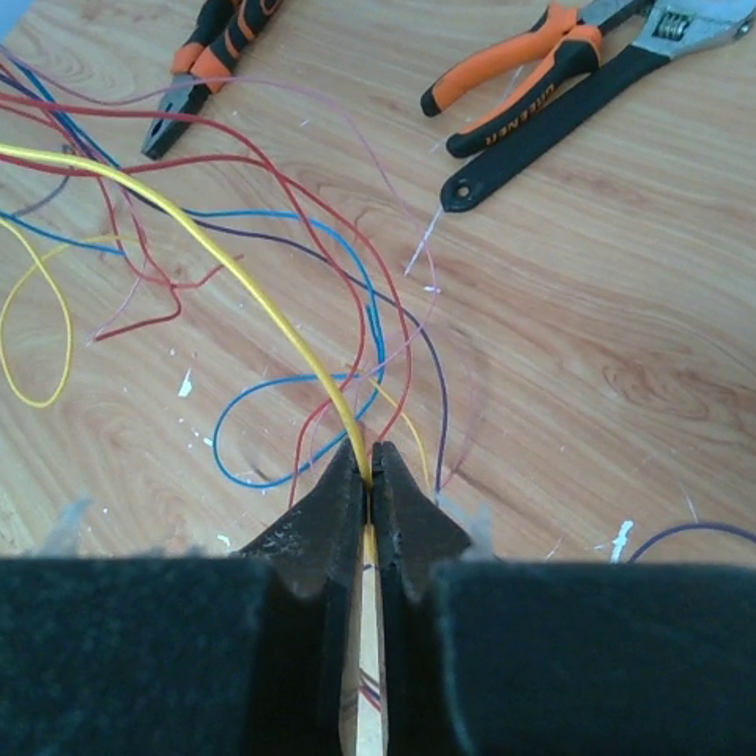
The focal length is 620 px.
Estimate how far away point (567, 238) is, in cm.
30.9
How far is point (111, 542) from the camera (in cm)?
35.4
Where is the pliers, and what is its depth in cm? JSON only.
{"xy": [226, 30], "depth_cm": 44.3}
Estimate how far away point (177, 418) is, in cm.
36.6
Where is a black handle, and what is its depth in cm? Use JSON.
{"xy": [478, 180], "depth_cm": 33.1}
